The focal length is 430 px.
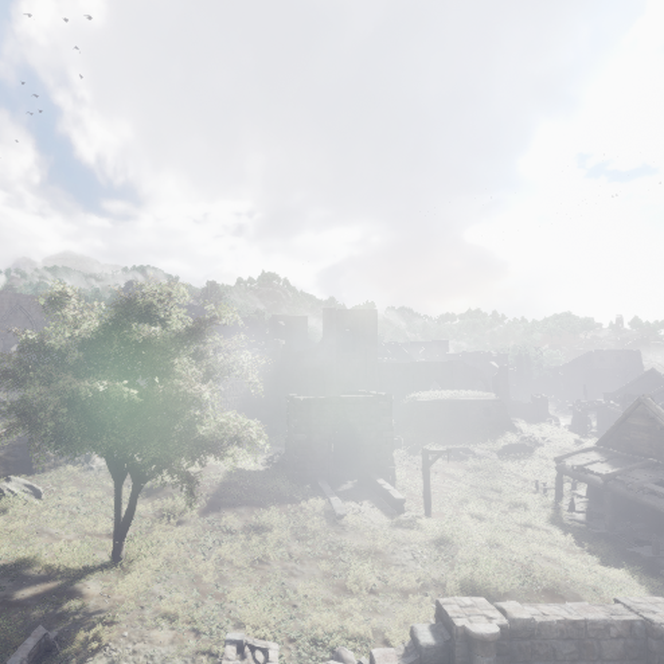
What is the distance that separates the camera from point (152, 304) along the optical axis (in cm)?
1389

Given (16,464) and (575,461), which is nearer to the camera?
(16,464)

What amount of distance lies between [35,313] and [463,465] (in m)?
47.6

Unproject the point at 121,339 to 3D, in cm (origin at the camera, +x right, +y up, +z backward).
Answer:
(-662, -26, -1318)

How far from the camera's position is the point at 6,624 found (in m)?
10.5

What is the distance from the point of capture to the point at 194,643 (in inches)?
431

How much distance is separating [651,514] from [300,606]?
59.8 ft

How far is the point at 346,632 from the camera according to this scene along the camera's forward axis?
12543 mm

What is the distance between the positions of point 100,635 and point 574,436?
4243 cm

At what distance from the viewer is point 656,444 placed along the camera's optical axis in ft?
71.8

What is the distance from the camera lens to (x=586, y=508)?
76.5 feet

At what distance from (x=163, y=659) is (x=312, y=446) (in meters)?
15.0

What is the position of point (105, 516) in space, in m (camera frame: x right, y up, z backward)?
(-9.96, -8.14, -18.49)

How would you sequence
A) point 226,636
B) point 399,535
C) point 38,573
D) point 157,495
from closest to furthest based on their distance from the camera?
point 226,636
point 38,573
point 399,535
point 157,495

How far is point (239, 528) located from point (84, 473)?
10869mm

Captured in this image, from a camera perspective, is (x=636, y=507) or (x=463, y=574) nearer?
(x=463, y=574)

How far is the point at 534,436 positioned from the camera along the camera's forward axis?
37639 millimetres

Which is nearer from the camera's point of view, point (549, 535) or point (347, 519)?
point (347, 519)

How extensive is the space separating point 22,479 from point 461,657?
20442mm

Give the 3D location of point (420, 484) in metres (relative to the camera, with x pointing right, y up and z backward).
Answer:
(5.52, -9.75, -27.77)

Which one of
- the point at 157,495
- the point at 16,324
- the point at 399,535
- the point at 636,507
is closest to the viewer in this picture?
the point at 399,535

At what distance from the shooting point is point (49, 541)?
1573cm

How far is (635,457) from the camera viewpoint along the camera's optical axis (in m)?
23.0
